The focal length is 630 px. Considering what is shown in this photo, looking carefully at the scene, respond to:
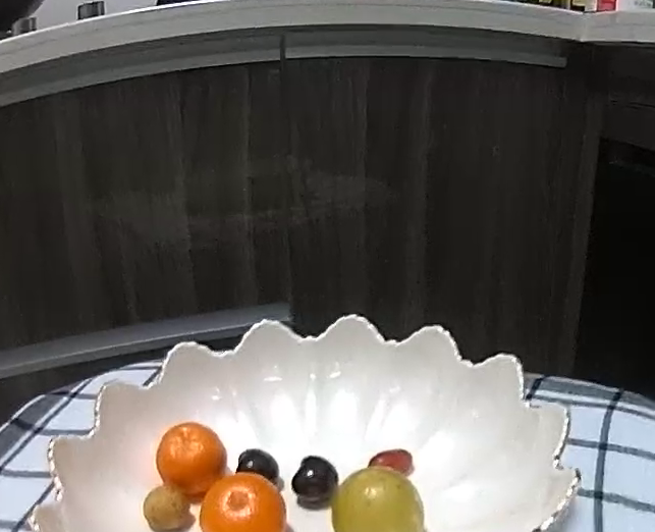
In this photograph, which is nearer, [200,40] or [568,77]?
[200,40]

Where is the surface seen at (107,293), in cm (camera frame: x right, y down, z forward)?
(-28.4, 2.0, 77.9)

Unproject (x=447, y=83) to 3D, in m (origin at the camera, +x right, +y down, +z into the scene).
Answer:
(0.137, -0.235, 0.765)

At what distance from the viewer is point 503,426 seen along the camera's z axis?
1.136 feet

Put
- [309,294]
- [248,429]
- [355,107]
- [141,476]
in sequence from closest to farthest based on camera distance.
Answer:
[141,476]
[248,429]
[355,107]
[309,294]

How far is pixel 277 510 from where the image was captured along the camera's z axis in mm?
307

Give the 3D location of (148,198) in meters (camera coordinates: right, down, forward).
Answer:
(-0.221, -0.092, 0.754)

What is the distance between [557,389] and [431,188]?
39.8 centimetres

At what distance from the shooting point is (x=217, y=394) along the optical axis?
426 millimetres

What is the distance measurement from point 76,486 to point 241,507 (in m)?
0.100

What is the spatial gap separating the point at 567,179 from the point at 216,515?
2.276 ft

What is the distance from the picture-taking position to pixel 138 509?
1.132 feet

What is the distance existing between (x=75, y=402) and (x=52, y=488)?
121mm

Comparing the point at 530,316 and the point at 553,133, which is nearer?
the point at 553,133

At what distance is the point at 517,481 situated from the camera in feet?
1.017

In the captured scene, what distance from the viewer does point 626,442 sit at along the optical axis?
38.1 cm

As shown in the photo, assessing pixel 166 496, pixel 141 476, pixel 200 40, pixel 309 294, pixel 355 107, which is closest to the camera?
pixel 166 496

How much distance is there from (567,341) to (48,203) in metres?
0.746

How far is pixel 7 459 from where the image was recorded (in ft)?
1.404

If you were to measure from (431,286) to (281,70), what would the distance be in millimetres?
352

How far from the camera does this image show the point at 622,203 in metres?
0.725

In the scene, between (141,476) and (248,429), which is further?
(248,429)

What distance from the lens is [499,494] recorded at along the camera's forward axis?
317 millimetres
